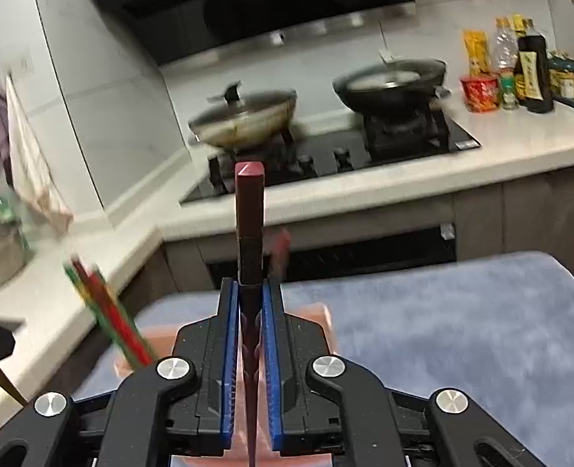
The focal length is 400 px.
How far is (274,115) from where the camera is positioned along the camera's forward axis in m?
1.004

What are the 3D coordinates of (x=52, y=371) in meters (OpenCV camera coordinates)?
(-0.366, 0.232, 0.528)

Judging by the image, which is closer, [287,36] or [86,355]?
[86,355]

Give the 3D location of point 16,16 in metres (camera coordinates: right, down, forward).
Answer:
(-0.671, -0.530, 0.710)

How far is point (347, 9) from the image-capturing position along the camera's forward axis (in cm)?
107.0

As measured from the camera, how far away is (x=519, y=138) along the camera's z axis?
32.11 inches

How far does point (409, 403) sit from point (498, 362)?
0.368 m

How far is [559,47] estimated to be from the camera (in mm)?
1049

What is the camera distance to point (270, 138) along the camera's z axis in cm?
107.0

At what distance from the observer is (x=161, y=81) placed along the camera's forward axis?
51.25 inches

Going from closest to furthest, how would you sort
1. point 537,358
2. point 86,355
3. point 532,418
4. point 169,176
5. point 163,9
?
point 532,418
point 537,358
point 86,355
point 163,9
point 169,176

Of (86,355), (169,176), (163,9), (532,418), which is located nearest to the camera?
(532,418)

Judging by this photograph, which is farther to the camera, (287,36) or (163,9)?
(287,36)

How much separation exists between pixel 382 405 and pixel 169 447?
0.140ft

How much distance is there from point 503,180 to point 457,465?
2.746ft

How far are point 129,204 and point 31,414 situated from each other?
1.036 meters

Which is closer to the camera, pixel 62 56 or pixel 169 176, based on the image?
pixel 62 56

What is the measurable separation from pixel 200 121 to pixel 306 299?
0.656m

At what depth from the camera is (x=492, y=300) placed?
46.4 centimetres

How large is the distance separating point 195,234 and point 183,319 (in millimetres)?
305

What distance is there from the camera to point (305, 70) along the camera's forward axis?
1.250m

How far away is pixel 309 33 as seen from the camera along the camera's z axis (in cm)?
114.2

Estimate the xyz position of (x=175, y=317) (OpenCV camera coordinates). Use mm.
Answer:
(-187, 146, 649)
